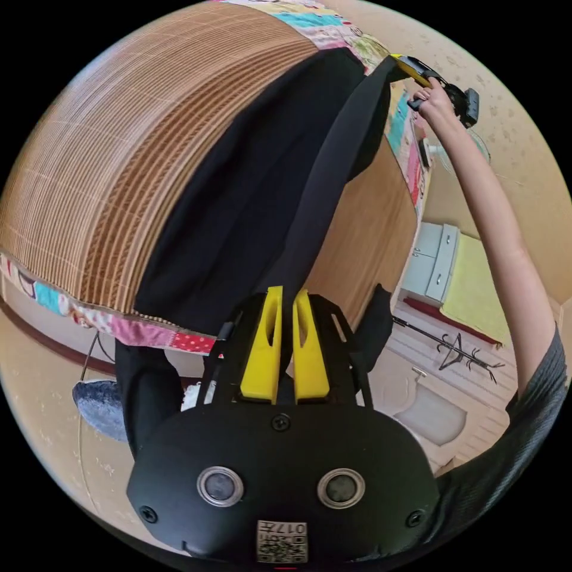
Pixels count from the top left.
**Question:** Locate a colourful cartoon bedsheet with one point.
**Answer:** 149,330

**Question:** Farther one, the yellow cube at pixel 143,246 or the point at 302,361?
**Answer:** I can't find the yellow cube in this picture.

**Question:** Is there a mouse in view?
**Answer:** No

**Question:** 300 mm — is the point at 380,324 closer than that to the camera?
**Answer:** No

